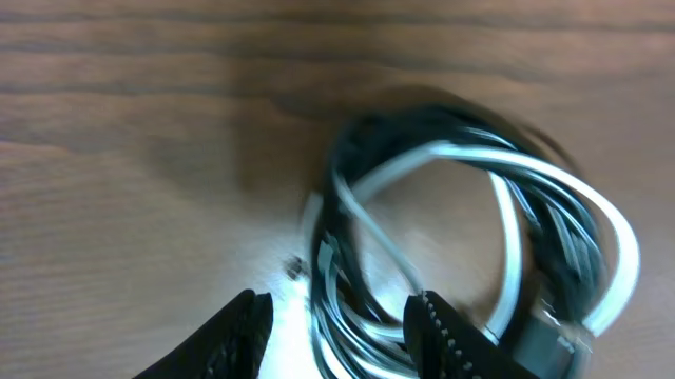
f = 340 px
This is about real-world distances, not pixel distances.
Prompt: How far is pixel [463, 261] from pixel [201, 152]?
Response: Roughly 11.8 cm.

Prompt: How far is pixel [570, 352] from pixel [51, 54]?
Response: Roughly 24.3 cm.

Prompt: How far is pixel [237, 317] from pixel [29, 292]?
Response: Roughly 11.8 cm.

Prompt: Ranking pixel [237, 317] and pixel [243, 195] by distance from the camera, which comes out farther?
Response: Pixel [243, 195].

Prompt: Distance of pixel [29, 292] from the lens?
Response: Roughly 13.6 cm.

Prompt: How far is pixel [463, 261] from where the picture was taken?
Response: Roughly 14.9 cm.

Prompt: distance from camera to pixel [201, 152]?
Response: Roughly 13.3 cm.

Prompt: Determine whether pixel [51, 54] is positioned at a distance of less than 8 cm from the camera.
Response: No.

